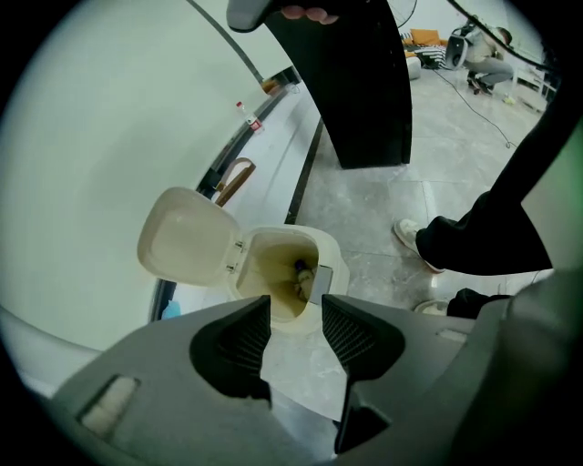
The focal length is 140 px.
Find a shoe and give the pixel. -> column 412, row 238
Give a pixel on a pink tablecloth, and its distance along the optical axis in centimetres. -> This photo doesn't show any pink tablecloth.
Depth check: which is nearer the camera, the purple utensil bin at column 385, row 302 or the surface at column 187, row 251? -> No purple utensil bin in view, so I can't say.
